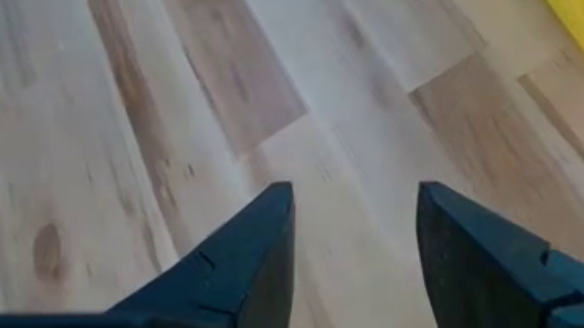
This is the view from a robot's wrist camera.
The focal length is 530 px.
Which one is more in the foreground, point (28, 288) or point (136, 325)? point (136, 325)
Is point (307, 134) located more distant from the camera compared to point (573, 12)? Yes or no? Yes.
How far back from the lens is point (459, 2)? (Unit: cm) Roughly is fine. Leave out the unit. 25
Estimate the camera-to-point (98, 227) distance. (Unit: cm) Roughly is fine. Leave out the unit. 28
